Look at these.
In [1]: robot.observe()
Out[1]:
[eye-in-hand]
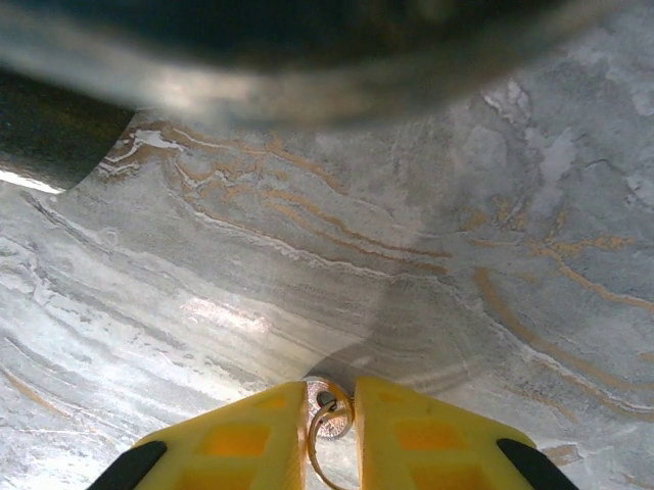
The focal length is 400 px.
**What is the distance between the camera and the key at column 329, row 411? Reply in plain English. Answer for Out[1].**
It's roughly 10.0 centimeters from the lens.

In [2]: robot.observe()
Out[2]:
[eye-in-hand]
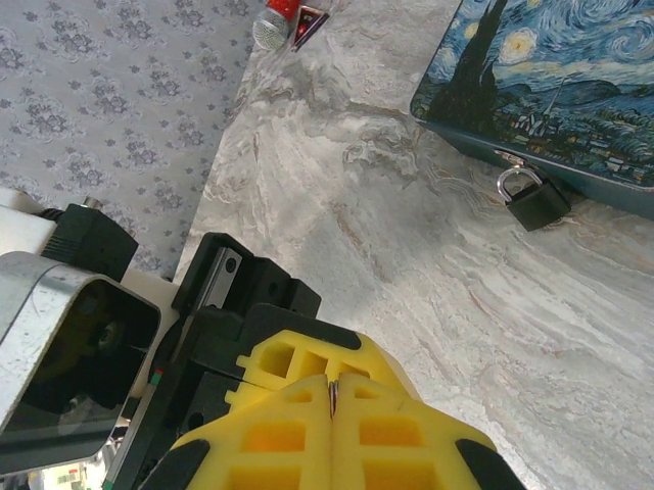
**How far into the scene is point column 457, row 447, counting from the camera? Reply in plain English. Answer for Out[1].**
6.5 centimeters, roughly.

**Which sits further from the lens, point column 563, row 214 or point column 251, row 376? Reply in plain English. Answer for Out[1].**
point column 251, row 376

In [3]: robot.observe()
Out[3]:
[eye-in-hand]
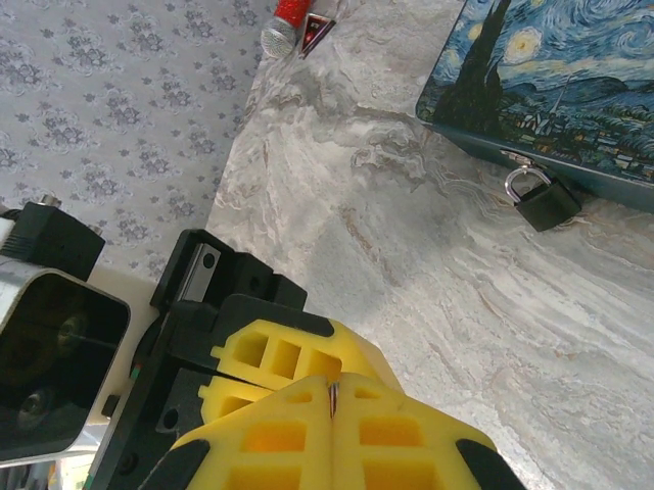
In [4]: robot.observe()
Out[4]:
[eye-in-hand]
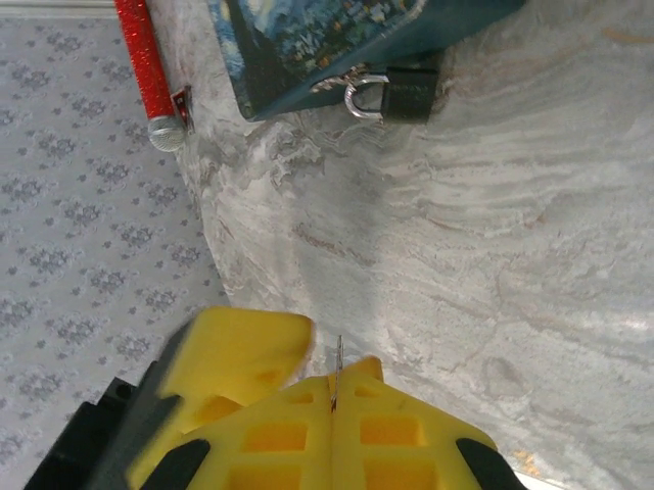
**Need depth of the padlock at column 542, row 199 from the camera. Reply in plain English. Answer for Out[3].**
The depth is 26.4 centimeters.

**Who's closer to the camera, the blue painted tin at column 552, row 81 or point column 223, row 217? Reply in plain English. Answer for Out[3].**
Pretty sure it's the blue painted tin at column 552, row 81.

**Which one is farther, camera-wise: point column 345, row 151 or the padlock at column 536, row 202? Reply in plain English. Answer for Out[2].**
Point column 345, row 151.

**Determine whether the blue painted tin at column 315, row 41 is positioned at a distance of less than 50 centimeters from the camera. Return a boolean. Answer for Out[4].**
True

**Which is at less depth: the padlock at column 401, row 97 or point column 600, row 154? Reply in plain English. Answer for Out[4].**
Should be point column 600, row 154.

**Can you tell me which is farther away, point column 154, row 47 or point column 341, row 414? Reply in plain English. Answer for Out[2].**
Point column 154, row 47, by depth.

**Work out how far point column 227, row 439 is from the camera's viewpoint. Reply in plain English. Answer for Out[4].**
Estimated at 6.5 centimeters.

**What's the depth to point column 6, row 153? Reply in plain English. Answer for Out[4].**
Around 59.2 centimeters.

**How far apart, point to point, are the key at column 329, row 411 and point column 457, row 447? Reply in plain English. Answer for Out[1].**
I'd say 4.2 centimeters.

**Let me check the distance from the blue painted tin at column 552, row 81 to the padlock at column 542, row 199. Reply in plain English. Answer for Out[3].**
Roughly 7.5 centimeters in a straight line.

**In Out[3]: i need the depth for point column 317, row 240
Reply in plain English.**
About 45.9 centimeters.

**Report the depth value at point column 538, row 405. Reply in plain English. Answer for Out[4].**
It's roughly 24.4 centimeters from the lens.

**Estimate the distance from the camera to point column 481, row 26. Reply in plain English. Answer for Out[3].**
Looks like 26.8 centimeters.

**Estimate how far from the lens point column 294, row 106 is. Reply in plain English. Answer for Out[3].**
It's about 54.9 centimeters away.

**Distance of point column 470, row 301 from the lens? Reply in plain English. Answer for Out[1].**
8.8 centimeters, roughly.

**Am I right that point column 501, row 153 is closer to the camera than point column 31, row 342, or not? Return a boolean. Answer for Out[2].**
False

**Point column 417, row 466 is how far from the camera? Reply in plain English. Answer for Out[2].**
About 5.9 centimeters.

